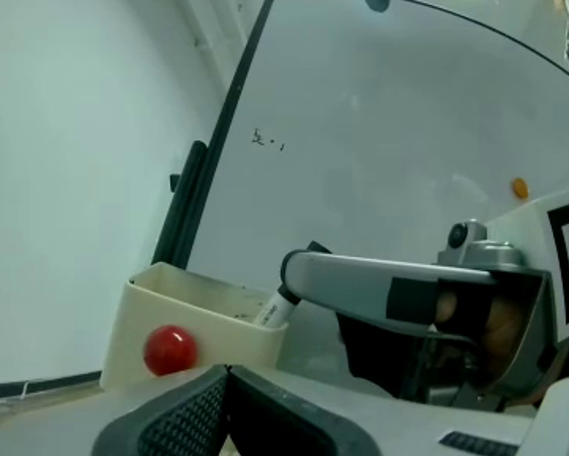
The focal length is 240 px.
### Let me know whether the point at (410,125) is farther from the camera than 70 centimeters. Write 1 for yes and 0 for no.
0

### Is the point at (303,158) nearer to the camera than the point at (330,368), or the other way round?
Should be the point at (330,368).

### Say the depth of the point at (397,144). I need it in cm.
That's 30.8 centimeters.

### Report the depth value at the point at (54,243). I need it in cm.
The point at (54,243) sits about 92.3 centimeters away.

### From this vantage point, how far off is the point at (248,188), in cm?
Roughly 27.9 centimeters.

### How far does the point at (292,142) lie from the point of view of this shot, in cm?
30.2 centimeters.

